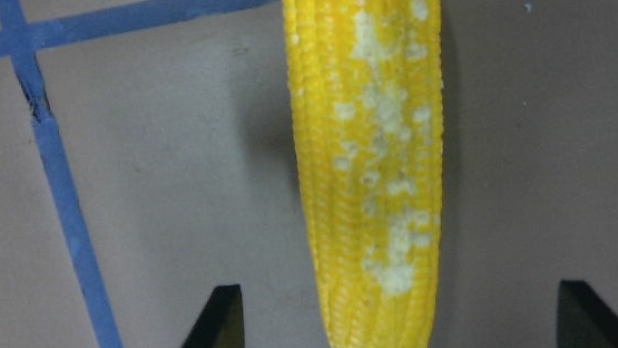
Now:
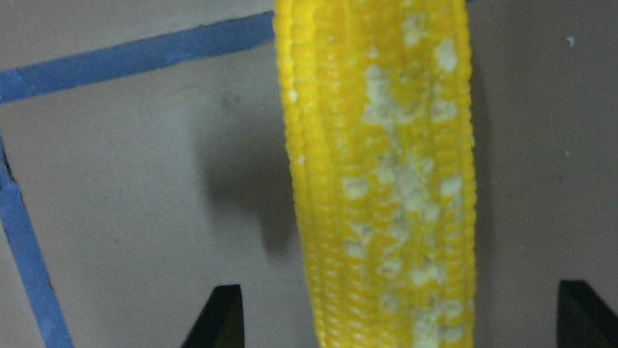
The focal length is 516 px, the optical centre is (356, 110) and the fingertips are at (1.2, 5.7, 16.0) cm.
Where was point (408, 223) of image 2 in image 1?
[386, 142]
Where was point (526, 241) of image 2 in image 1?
[488, 178]
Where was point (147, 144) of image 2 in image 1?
[168, 86]
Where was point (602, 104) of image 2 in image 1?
[554, 62]
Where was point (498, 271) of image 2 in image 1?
[464, 204]
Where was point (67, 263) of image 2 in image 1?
[94, 189]
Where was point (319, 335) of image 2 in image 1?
[311, 243]
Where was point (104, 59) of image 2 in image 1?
[134, 12]
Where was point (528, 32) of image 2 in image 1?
out of view
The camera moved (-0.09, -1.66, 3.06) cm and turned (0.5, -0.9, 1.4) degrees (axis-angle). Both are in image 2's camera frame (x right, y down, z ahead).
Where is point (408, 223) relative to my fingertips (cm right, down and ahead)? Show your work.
Match in image 1: (386, 142)
Lens distortion: small
With the camera's turn undone = (386, 142) rotated by (-0.5, 0.9, -1.4) degrees = (395, 146)
Parallax in y = 146 - 223 = -77 px
Pixels from centre = 146 - 110 = 36 px
Depth = (focal length * move down - pixels from centre * move ahead) / parallax = (516 * (-1.66) - 36 * 3.06) / (-77) = (-856.56 - 110.16) / (-77) = -966.72 / (-77) = 12.6 cm
Right of the camera = (x - centre x) * depth / focal length = (408 - 356) * 12.6 / 516 = 1.3 cm
Down from the camera = (y - centre y) * depth / focal length = (223 - 110) * 12.6 / 516 = 2.8 cm
Offset = (right, down, depth) - fingertips = (1.3, 2.8, 12.6) - (1.2, 5.7, 16.0) = (0.1, -2.9, -3.4) cm
Between the fingers? no
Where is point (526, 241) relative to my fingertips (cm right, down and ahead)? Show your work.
Match in image 1: (488, 178)
Lens distortion: small
With the camera's turn undone = (488, 178) rotated by (-0.5, 0.9, -1.4) degrees = (499, 180)
Parallax in y = 180 - 241 = -61 px
Pixels from centre = 180 - 110 = 70 px
Depth = (focal length * move down - pixels from centre * move ahead) / parallax = (516 * (-1.66) - 70 * 3.06) / (-61) = (-856.56 - 214.2) / (-61) = -1070.76 / (-61) = 17.6 cm
Right of the camera = (x - centre x) * depth / focal length = (526 - 356) * 17.6 / 516 = 5.8 cm
Down from the camera = (y - centre y) * depth / focal length = (241 - 110) * 17.6 / 516 = 4.5 cm
Offset = (right, down, depth) - fingertips = (5.8, 4.5, 17.6) - (1.2, 5.7, 16.0) = (4.6, -1.2, 1.6) cm
Between the fingers? no
